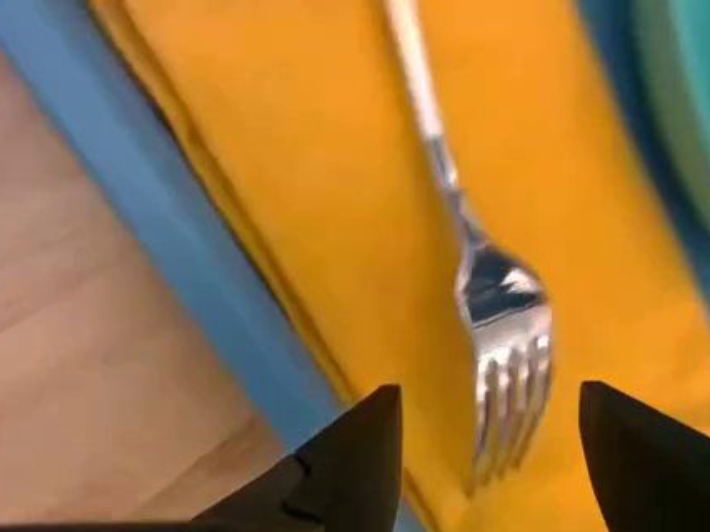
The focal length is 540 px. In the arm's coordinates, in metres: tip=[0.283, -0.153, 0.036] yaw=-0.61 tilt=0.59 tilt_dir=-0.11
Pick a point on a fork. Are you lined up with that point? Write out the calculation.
Fork: pixel (500, 297)
Where the gripper would land: (417, 374)
Offset right in the image ≈ 0.014 m
Offset up in the image ≈ 0.020 m
Image right, in the arm's axes = (cos(yaw), sin(yaw)) = (cos(-0.61), sin(-0.61)) = (0.820, -0.573)
Image up, in the arm's axes = (-sin(yaw), cos(yaw)) = (0.573, 0.820)
Move = offset right × image right + offset up × image up = 0.014 × (0.820, -0.573) + 0.020 × (0.573, 0.820) = (0.023, 0.008) m
New position = tip + move = (0.283, -0.153) + (0.023, 0.008) = (0.306, -0.145) m
Distance to move = √(0.023² + 0.008²) = 0.024 m
Lined up (within 0.02 m)? 0.024 ≥ 0.02, so no
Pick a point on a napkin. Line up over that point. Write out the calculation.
Napkin: pixel (270, 74)
Where the gripper would land: (417, 374)
Offset right in the image ≈ -0.033 m
Offset up in the image ≈ 0.068 m
Image right, in the arm's axes = (cos(yaw), sin(yaw)) = (cos(-0.61), sin(-0.61)) = (0.820, -0.573)
Image up, in the arm's axes = (-sin(yaw), cos(yaw)) = (0.573, 0.820)
Move = offset right × image right + offset up × image up = -0.033 × (0.820, -0.573) + 0.068 × (0.573, 0.820) = (0.012, 0.075) m
New position = tip + move = (0.283, -0.153) + (0.012, 0.075) = (0.295, -0.078) m
Distance to move = √(0.012² + 0.075²) = 0.076 m
Lined up before the move (within 0.02 m)? 0.076 ≥ 0.02, so no
